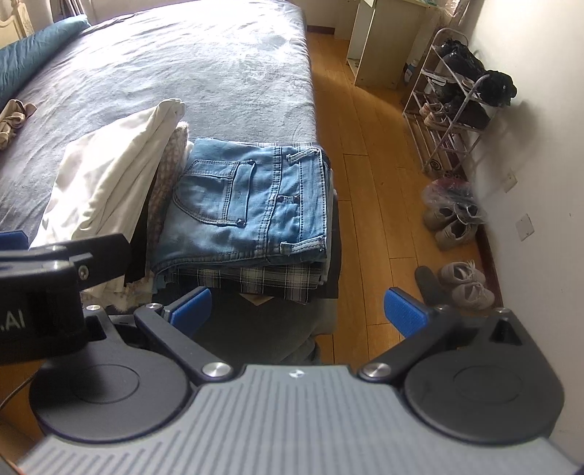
What depth would a depth sensor at the camera report for the spot at pixel column 427, row 74? Round it.

About 1.10 metres from the camera.

What depth would a depth sensor at the camera report for the spot at pixel column 486, row 213? Round it.

About 1.09 metres from the camera.

What depth would a depth sensor at the camera report for the spot at pixel column 515, row 322? Round it.

About 0.07 metres from the camera.

What depth would a depth sensor at the camera report for the spot at pixel column 475, row 283? Round it.

About 0.94 metres from the camera.

What depth would a depth sensor at the camera report for the spot at pixel column 445, row 31? Round it.

About 0.93 metres from the camera.

What depth would a depth sensor at the camera report for the spot at pixel column 483, row 166? Round it.

About 1.09 metres from the camera.

So how far away from us is the spot at pixel column 417, row 228 in this picture? Round it.

Roughly 1.13 metres from the viewpoint.

distance the spot at pixel column 445, row 31 and the spot at pixel column 515, row 322
Round it.

Approximately 1.50 metres.

